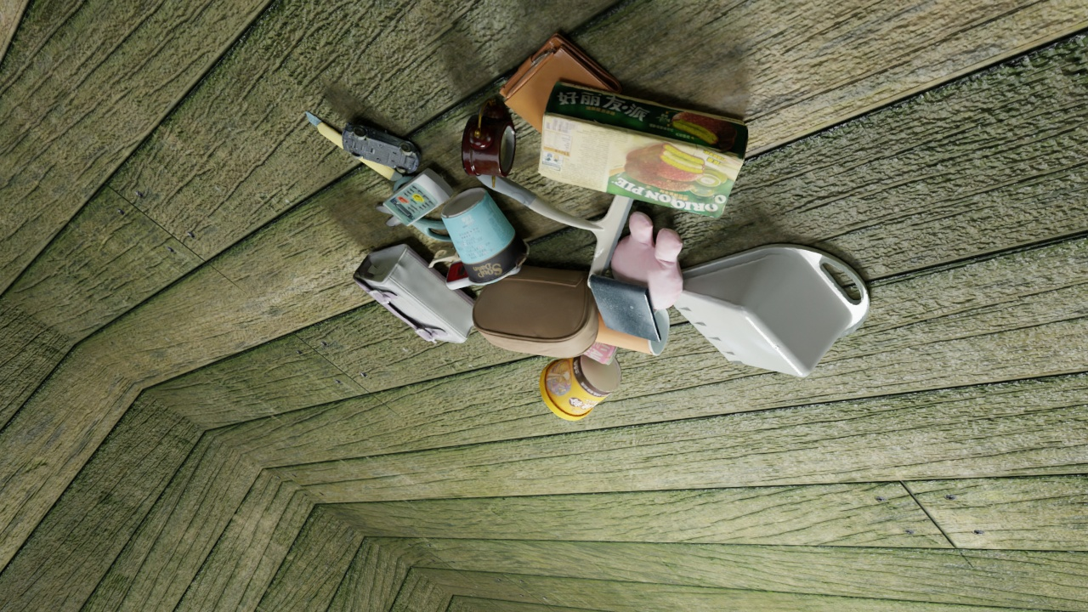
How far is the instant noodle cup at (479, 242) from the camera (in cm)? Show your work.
Opposite edges: (464, 190), (504, 277)
Physical size ≈ 14.6 cm
Apparent size = √((504 − 464)² + (277 − 190)²) = 96 px
Focal length ≈ 780 px
Depth = focal length × physical size / apparent size = 780 × 14.6 / 96 = 118.6 cm
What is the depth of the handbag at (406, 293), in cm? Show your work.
Opposite edges: (368, 253), (468, 336)
Physical size ≈ 23.4 cm
Apparent size = √((468 − 368)² + (336 − 253)²) = 130 px
Depth = focal length × physical size / apparent size = 780 × 23.4 / 130 = 140.4 cm
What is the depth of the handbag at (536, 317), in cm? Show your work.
Opposite edges: (473, 313), (598, 313)
Physical size ≈ 20.2 cm
Apparent size = 598 − 473 = 125 px
Depth = focal length × physical size / apparent size = 780 × 20.2 / 125 = 126.0 cm
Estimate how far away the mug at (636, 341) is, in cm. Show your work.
Opposite edges: (599, 322), (668, 334)
Physical size ≈ 11.5 cm
Apparent size = √((668 − 599)² + (334 − 322)²) = 70 px
Depth = focal length × physical size / apparent size = 780 × 11.5 / 70 = 128.1 cm
